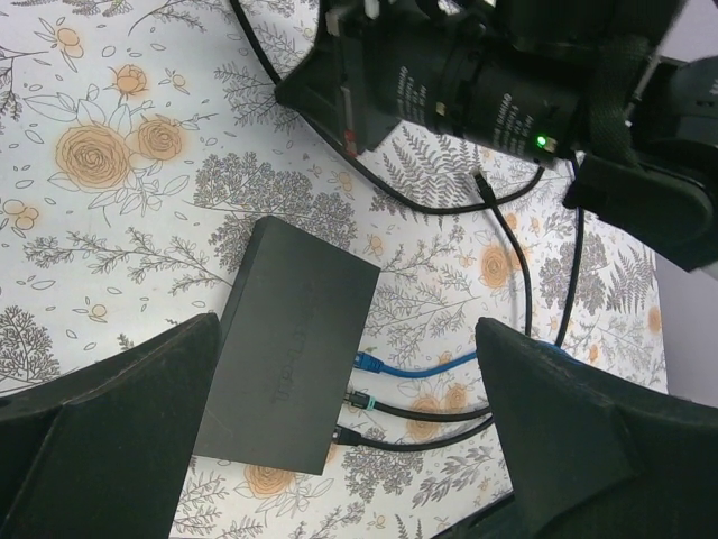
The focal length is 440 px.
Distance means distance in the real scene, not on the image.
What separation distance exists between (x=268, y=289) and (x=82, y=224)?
0.385ft

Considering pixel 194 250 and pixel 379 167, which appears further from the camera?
pixel 379 167

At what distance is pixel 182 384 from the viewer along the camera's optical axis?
0.120 metres

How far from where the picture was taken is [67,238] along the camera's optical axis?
0.254 metres

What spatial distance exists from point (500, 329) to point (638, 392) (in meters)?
0.046

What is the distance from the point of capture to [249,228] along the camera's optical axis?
0.315 meters

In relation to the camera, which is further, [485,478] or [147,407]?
[485,478]

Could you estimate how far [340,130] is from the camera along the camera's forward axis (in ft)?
0.903

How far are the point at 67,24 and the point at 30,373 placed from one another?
20.5 centimetres

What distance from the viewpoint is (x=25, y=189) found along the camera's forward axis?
0.244 metres

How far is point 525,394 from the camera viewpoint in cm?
10.8

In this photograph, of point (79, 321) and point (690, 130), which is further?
point (79, 321)

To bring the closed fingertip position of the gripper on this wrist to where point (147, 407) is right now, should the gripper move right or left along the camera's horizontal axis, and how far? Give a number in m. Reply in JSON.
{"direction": "left", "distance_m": 0.045}

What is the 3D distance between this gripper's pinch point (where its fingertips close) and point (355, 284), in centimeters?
18.2

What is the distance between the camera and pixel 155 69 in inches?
11.20

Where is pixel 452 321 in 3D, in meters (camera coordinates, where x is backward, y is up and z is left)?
(-0.420, -0.046, -0.098)

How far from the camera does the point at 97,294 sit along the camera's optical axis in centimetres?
26.1

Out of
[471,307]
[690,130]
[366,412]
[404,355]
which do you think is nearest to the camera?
[690,130]

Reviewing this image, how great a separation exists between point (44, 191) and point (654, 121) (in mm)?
311

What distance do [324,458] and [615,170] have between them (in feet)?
0.826

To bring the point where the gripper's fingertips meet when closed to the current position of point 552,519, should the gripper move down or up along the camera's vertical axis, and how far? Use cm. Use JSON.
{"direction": "down", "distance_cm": 3.5}

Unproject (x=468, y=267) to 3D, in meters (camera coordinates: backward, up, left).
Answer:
(-0.434, 0.006, -0.117)

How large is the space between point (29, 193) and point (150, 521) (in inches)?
8.74

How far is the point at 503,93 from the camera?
209 millimetres

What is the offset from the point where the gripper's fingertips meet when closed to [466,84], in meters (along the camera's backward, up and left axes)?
(-0.067, 0.111, -0.059)

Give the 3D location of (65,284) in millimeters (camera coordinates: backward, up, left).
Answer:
(-253, -6, 165)

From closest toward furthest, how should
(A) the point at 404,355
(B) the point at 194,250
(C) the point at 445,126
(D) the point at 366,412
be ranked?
1. (C) the point at 445,126
2. (B) the point at 194,250
3. (D) the point at 366,412
4. (A) the point at 404,355
